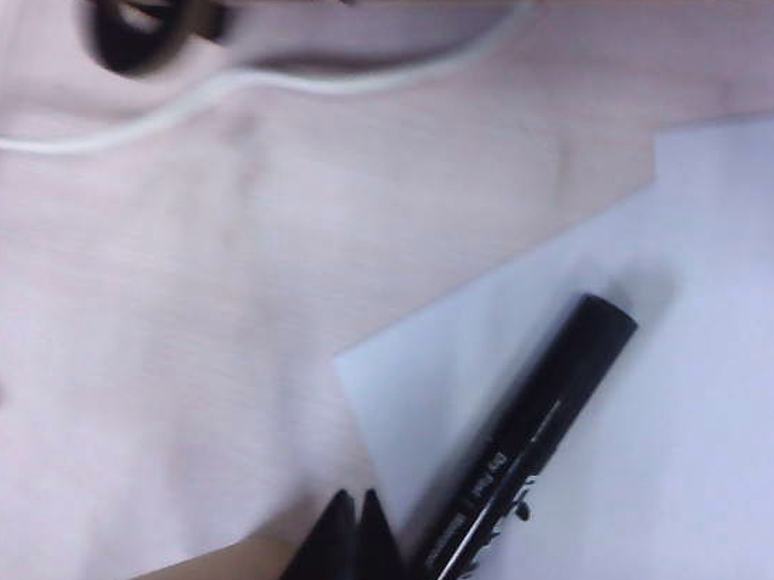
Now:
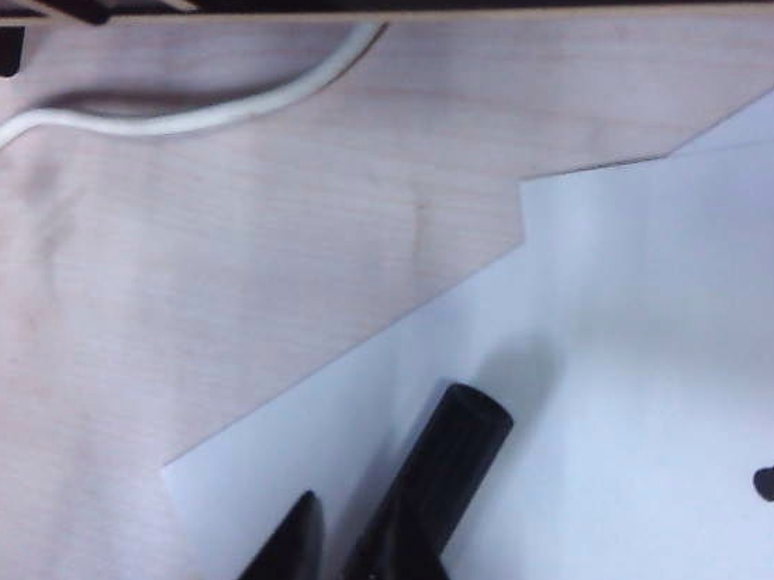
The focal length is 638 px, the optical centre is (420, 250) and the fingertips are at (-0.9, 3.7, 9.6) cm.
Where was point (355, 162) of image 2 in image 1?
[508, 118]
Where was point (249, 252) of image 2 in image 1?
[413, 189]
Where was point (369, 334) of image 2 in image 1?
[514, 255]
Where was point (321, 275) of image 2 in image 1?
[474, 208]
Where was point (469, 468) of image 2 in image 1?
[596, 361]
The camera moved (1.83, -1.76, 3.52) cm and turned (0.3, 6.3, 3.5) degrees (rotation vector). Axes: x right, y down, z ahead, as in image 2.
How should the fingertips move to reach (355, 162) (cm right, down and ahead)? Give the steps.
Same point in image 1: (508, 118)
Lens distortion: small
Corrected for the turn = (508, 118) rotated by (-0.3, -6.3, -3.5) degrees = (429, 120)
Parallax in x = 429 - 355 = 74 px
Pixels from centre = 429 - 420 = 9 px
Depth = (focal length * move right - pixels from centre * move ahead) / parallax = (638 * 1.83 - 9 * 3.52) / 74 = (1167.54 - 31.68) / 74 = 1135.86 / 74 = 15.3 cm
Right of the camera = (x - centre x) * depth / focal length = (355 - 420) * 15.3 / 638 = -1.6 cm
Down from the camera = (y - centre y) * depth / focal length = (162 - 250) * 15.3 / 638 = -2.1 cm
Offset = (right, down, depth) - fingertips = (-1.6, -2.1, 15.3) - (-0.9, 3.7, 9.6) = (-0.7, -5.8, 5.7) cm
If I closed now, would that point be between the fingertips? no
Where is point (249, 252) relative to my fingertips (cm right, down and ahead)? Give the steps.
Same point in image 1: (413, 189)
Lens distortion: small
Corrected for the turn = (413, 189) rotated by (-0.3, -6.3, -3.5) degrees = (339, 195)
Parallax in x = 339 - 249 = 90 px
Pixels from centre = 339 - 420 = -81 px
Depth = (focal length * move right - pixels from centre * move ahead) / parallax = (638 * 1.83 - (-81) * 3.52) / 90 = (1167.54 - (-285.12)) / 90 = 1452.66 / 90 = 16.1 cm
Right of the camera = (x - centre x) * depth / focal length = (249 - 420) * 16.1 / 638 = -4.3 cm
Down from the camera = (y - centre y) * depth / focal length = (252 - 250) * 16.1 / 638 = 0.1 cm
Offset = (right, down, depth) - fingertips = (-4.3, 0.1, 16.1) - (-0.9, 3.7, 9.6) = (-3.4, -3.6, 6.5) cm
If I closed now, would that point be between the fingertips? no
